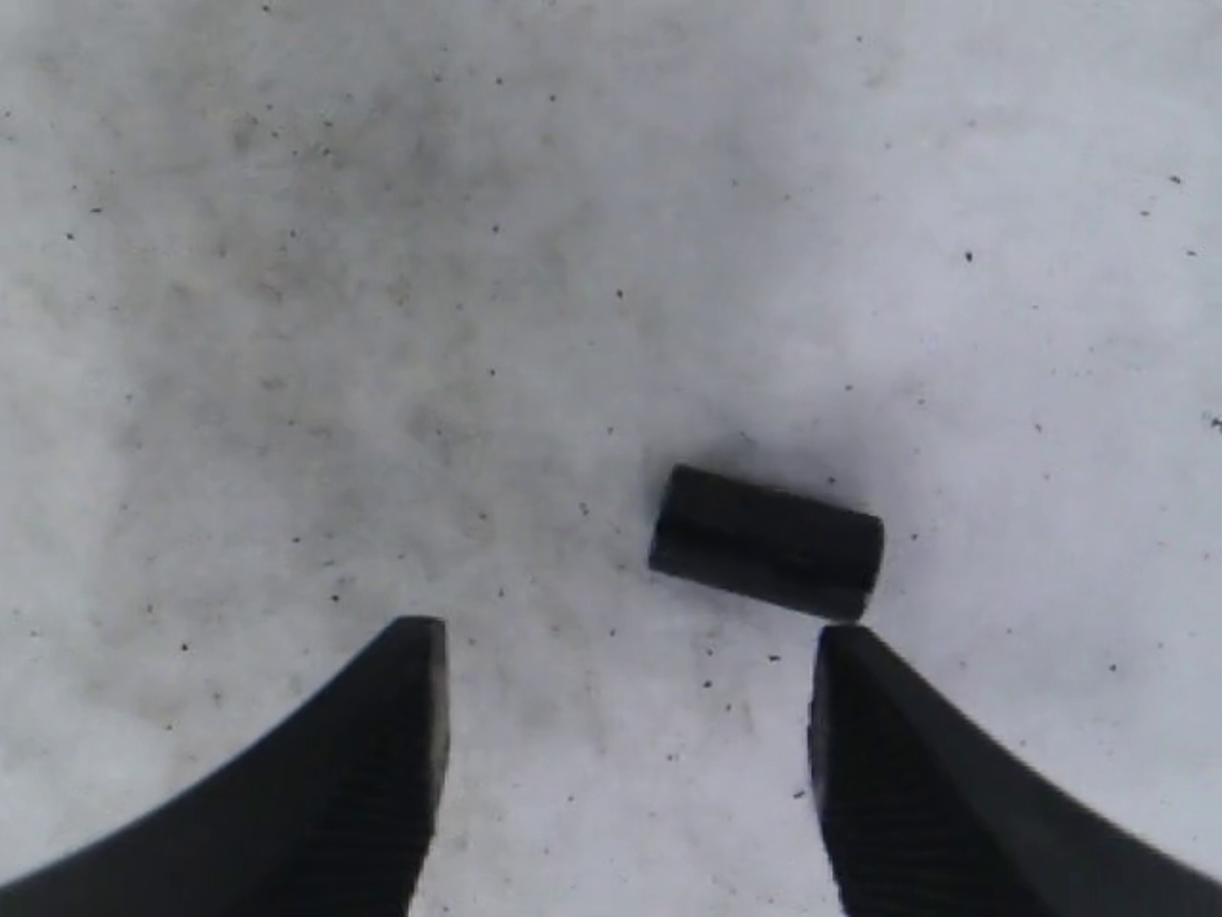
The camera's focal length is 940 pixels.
**Question:** Quick check: the short black sleeve at column 764, row 541 wider than 4 centimeters? Return JSON.
**Answer:** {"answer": false}

**Question:** How far does the short black sleeve at column 764, row 541 lie from the point of view of this shot? Give it in centimetres. Return JSON.
**Answer:** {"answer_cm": 14.6}

